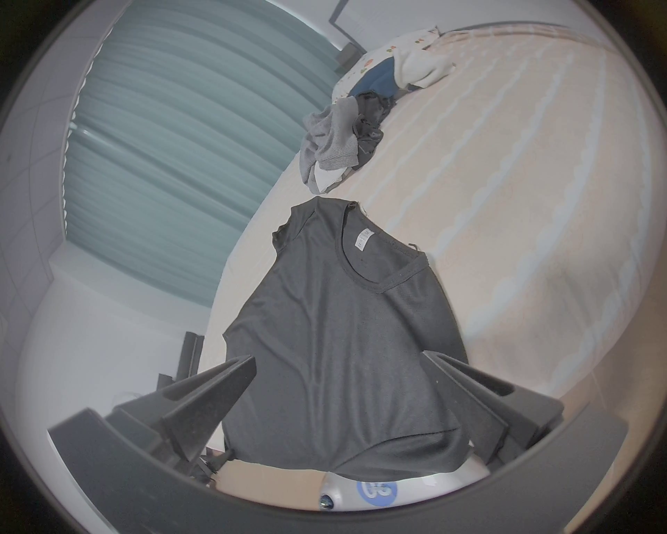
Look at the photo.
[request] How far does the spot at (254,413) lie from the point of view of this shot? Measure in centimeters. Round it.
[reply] About 27 centimetres.
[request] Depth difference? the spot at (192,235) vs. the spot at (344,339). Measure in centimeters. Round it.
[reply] About 137 centimetres.
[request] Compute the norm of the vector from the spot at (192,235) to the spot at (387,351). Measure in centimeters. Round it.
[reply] About 212 centimetres.
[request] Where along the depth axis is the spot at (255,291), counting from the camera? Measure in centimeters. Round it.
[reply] About 50 centimetres.
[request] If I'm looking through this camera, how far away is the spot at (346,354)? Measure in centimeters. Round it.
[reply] About 19 centimetres.
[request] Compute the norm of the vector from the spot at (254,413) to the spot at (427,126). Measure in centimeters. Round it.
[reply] About 61 centimetres.
